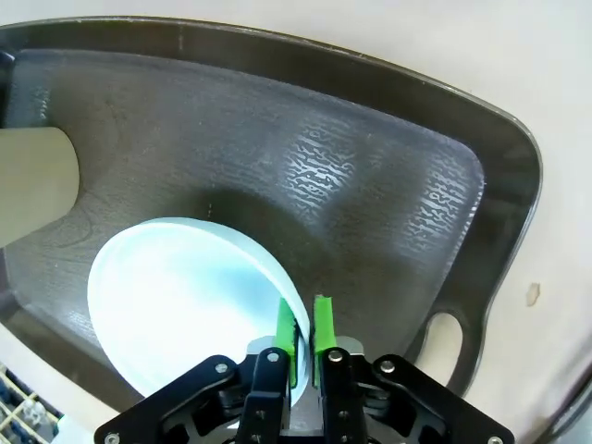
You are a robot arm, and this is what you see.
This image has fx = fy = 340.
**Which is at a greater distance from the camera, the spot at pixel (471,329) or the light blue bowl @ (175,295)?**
the light blue bowl @ (175,295)

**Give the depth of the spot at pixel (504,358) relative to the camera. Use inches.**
around 7.1 in

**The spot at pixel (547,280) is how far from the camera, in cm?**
around 16.0 cm

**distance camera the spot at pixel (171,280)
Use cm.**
around 16.8 cm

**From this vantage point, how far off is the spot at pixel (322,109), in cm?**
around 15.4 cm

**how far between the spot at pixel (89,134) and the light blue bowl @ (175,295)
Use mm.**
around 118 mm

